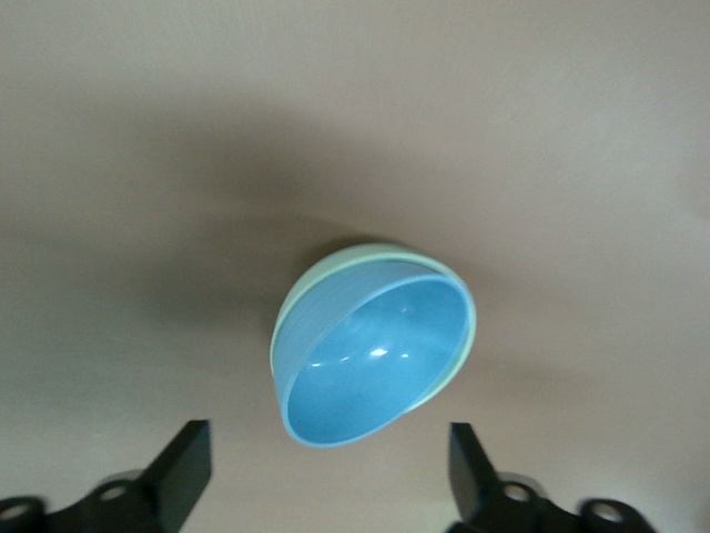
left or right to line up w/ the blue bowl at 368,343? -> Right.
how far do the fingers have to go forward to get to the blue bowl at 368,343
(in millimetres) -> About 152 millimetres.
